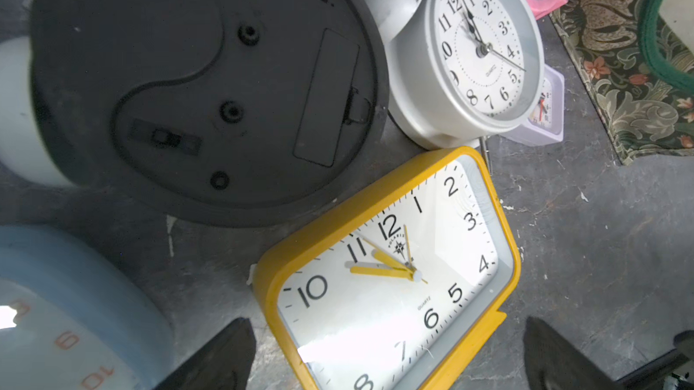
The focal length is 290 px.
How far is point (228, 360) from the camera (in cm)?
7.9
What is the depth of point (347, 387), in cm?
14.5
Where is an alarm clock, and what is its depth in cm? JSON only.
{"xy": [384, 287], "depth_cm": 15.9}
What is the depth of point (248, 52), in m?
0.113
